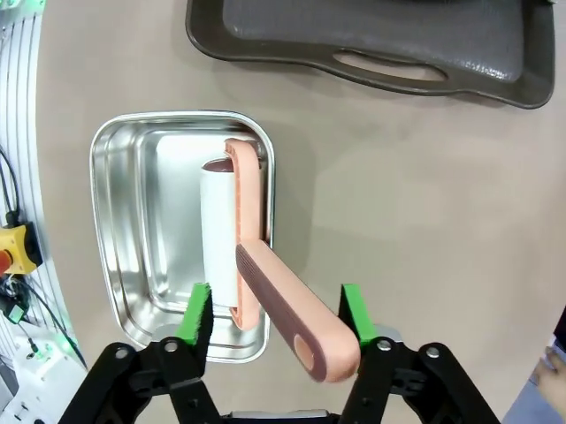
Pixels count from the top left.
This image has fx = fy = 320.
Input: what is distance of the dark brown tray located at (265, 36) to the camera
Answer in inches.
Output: 8.1 in.
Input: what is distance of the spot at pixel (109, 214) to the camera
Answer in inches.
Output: 8.4 in.
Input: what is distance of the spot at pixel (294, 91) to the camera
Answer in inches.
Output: 8.8 in.
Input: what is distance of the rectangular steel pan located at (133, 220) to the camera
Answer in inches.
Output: 9.7 in.
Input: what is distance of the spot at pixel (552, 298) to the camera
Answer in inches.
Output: 10.3 in.
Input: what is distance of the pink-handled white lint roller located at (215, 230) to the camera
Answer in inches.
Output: 8.3 in.
